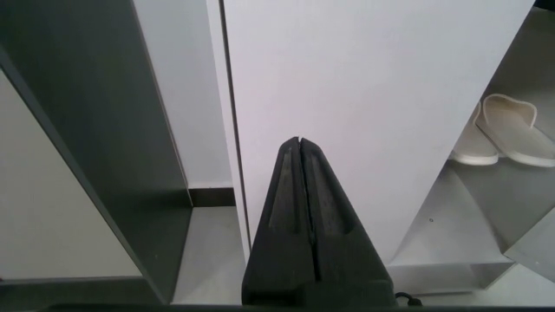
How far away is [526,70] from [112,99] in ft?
2.227

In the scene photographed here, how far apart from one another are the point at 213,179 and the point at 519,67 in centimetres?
68.0

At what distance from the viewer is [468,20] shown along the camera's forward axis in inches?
9.20

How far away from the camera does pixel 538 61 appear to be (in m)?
0.461

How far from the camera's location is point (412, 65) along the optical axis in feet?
0.847

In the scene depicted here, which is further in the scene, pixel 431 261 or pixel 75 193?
pixel 431 261

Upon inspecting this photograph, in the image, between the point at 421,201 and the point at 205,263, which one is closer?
the point at 421,201

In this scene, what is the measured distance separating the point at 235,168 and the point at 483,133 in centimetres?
40.2

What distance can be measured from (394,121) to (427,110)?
3.4cm

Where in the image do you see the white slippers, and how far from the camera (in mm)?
(512,130), 445 mm

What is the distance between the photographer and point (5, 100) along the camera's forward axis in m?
0.269

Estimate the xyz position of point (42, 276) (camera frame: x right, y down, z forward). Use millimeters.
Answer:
(-422, 209, 503)

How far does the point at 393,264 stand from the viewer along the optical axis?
0.527 m

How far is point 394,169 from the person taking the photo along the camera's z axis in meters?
0.348

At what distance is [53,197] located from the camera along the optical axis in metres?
0.367

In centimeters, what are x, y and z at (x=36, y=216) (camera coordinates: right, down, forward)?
(-33.8, 7.8, 39.2)

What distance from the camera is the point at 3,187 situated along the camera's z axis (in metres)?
0.353
